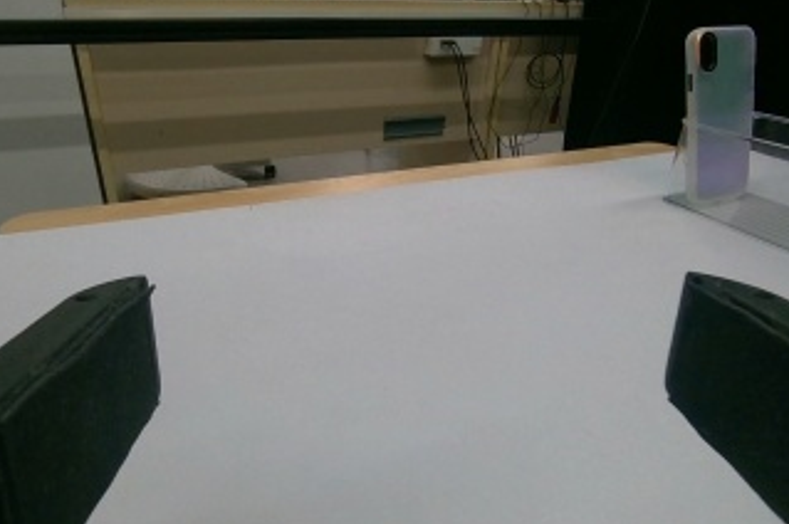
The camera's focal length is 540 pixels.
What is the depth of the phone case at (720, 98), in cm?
45.7
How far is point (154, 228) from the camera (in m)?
0.408
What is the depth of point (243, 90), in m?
1.428
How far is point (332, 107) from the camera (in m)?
1.545
